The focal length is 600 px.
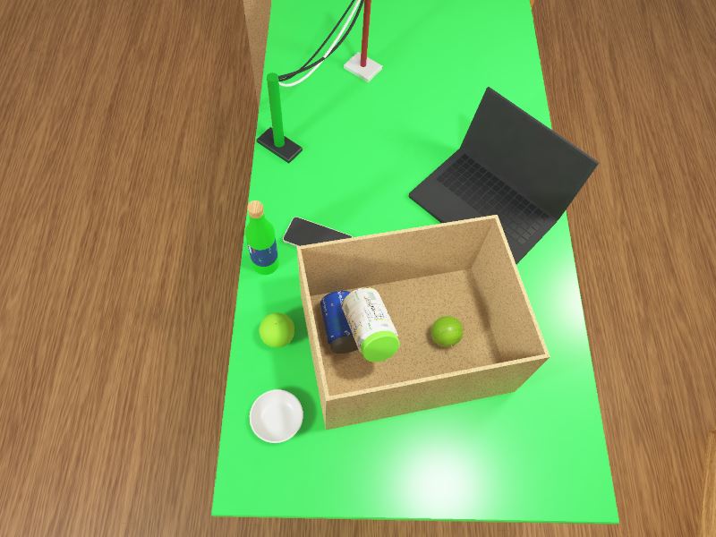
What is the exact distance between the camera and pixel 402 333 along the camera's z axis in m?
1.297

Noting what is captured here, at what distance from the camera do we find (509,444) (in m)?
1.202

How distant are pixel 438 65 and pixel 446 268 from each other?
0.649 m

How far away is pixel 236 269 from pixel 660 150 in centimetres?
186.8

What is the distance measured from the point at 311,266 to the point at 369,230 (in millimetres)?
257

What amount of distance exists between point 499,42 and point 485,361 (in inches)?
38.00

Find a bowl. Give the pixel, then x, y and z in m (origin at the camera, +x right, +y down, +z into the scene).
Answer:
(276, 416), at (-0.163, 0.295, 1.201)

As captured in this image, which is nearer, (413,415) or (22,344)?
(413,415)

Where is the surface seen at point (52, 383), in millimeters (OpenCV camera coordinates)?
(-1023, 385, 2016)

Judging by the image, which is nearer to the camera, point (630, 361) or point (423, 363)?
point (423, 363)

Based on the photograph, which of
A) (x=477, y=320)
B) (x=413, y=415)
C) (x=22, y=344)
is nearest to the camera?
(x=413, y=415)

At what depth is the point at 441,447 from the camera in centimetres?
119.3

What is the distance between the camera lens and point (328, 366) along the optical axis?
1.255 meters

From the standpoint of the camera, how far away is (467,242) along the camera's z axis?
1.254 metres

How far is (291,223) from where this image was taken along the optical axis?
140.5cm

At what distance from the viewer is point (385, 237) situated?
1163mm

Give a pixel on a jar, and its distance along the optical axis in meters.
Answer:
(370, 325), 1.117 meters

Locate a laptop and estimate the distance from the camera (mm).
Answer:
[507,174], 1472 mm

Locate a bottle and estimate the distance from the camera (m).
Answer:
[261, 240], 1.220 m

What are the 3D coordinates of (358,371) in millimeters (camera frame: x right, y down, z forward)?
(1, 215, 1253)

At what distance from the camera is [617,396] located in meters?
2.091
